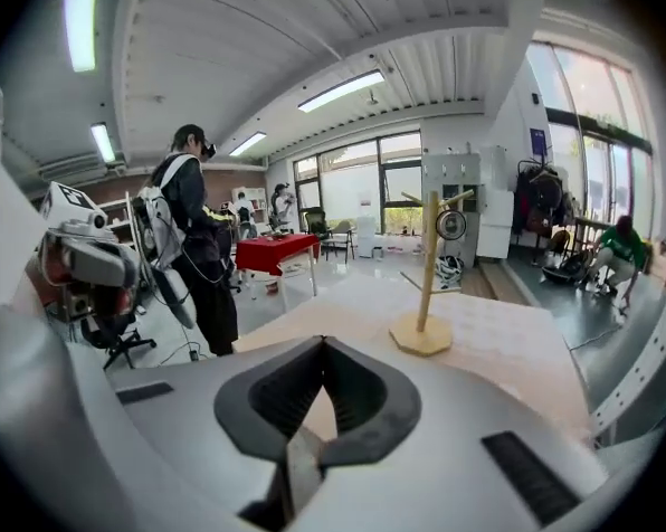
(1) distance from camera to the tree seen at (x=425, y=274)? Reply in plain English.
Solution: Close to 0.34 m.
(2) What's the distance from my viewpoint to the spot at (x=429, y=286)? Reply in plain English.
Solution: About 0.34 m.
(3) Let me know the depth of the spot at (x=377, y=208). Reply in plain English.
Solution: The camera is 3.60 m from the spot at (x=377, y=208).
